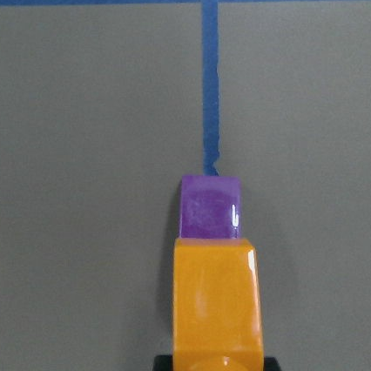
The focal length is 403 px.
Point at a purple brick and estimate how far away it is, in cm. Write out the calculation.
Pixel: (210, 207)
Endpoints: (179, 207), (239, 207)
Size in pixels = 239 - 179 = 60 px
Physical size ≈ 3.0 cm
Depth = focal length · physical size / size in pixels = 403 · 3.0 / 60 = 20.1 cm
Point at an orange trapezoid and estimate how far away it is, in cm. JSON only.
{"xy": [217, 302], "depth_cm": 14.7}
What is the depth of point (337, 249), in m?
0.229
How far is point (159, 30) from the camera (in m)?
0.239
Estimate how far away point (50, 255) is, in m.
0.230
